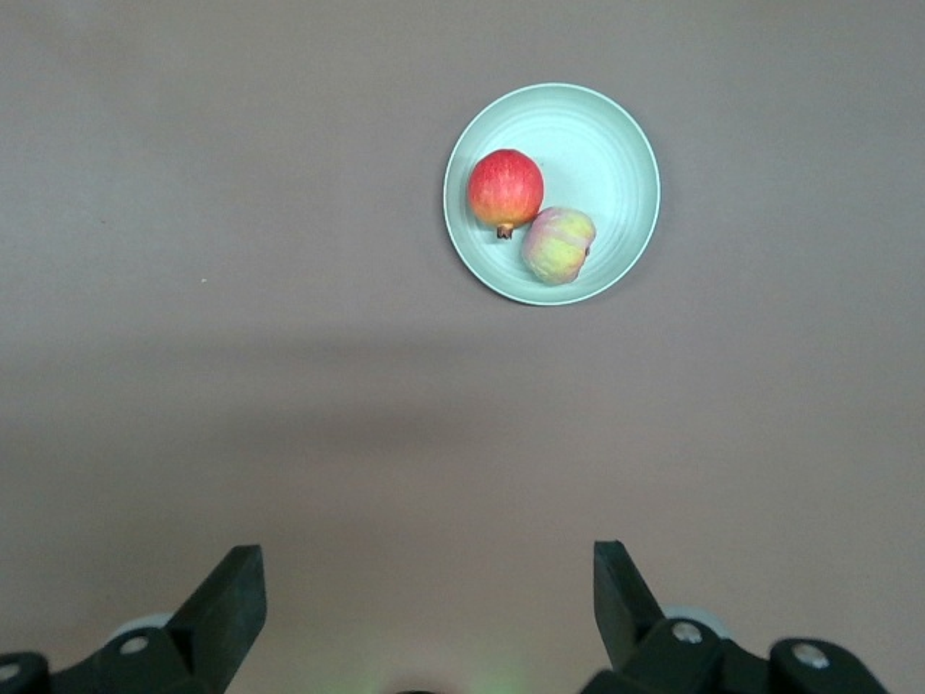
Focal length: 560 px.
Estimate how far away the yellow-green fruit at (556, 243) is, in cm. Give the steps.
True size ≈ 7.4 cm
Edges: (540, 278), (574, 209)
Size in pixels = sqrt((574 - 540)^2 + (278 - 209)^2) = 77 px
Depth = focal length * true size / size in pixels = 560 * 7.4 / 77 = 53.8 cm
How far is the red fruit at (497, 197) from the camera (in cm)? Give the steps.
True size ≈ 7.5 cm
Edges: (478, 217), (533, 162)
Size in pixels = sqrt((533 - 478)^2 + (217 - 162)^2) = 78 px
Depth = focal length * true size / size in pixels = 560 * 7.5 / 78 = 53.8 cm
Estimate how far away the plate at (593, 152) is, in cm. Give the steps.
True size ≈ 22.6 cm
Edges: (552, 83), (552, 304)
Size in pixels = 304 - 83 = 221 px
Depth = focal length * true size / size in pixels = 560 * 22.6 / 221 = 57.3 cm
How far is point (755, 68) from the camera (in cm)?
57.5
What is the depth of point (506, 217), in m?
0.55
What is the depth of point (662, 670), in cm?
9.4
